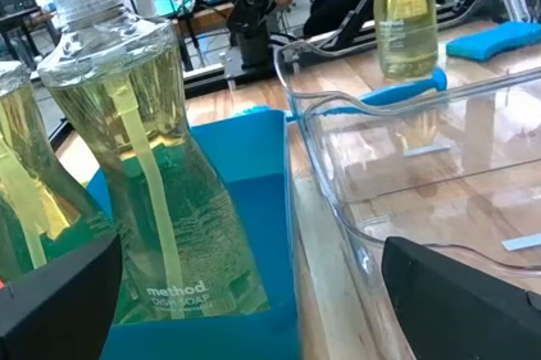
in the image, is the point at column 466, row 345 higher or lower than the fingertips lower
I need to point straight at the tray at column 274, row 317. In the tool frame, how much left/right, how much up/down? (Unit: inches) right by 0.6; down by 3.2
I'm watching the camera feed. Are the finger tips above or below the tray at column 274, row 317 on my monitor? above
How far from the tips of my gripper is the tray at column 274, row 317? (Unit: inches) 4.5
